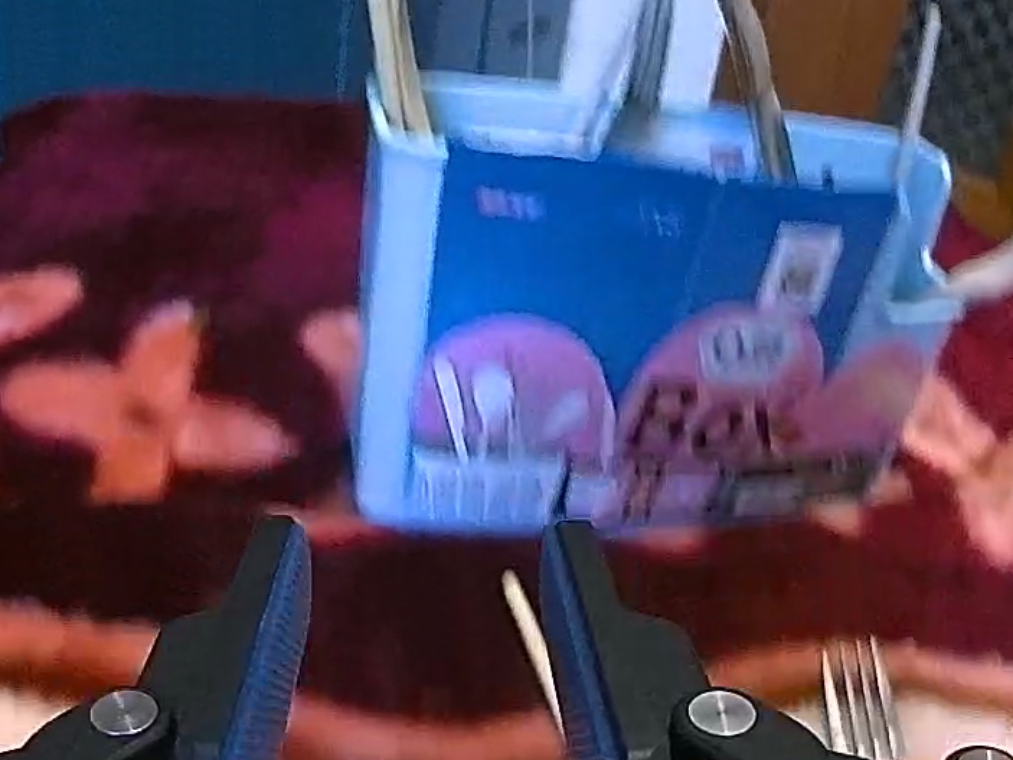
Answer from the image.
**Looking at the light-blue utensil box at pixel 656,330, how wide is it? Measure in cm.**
Approx. 12.7 cm.

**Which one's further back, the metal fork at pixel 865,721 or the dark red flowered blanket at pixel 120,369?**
The dark red flowered blanket.

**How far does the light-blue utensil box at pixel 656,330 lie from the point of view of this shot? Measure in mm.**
Approx. 225 mm.

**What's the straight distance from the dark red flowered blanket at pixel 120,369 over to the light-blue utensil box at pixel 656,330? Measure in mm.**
Approx. 185 mm.

